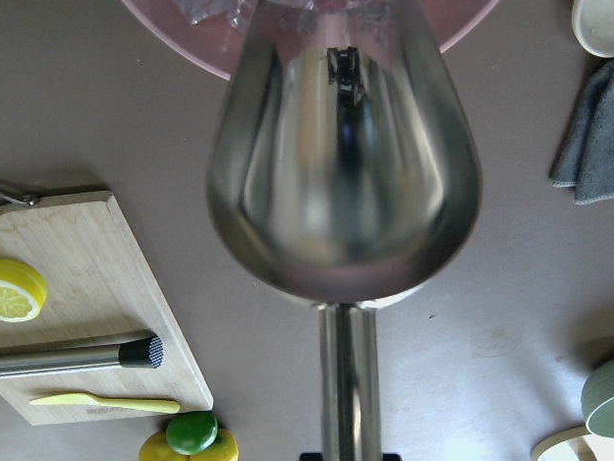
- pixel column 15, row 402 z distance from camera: 55 cm.
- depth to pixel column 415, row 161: 14 cm.
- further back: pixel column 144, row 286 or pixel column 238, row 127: Pixel column 144, row 286.
